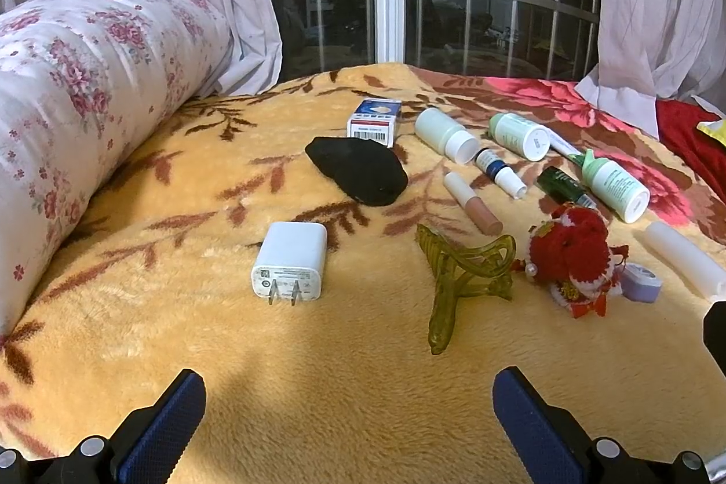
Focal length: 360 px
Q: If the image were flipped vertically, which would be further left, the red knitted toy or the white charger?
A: the white charger
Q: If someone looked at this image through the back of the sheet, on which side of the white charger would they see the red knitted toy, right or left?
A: left
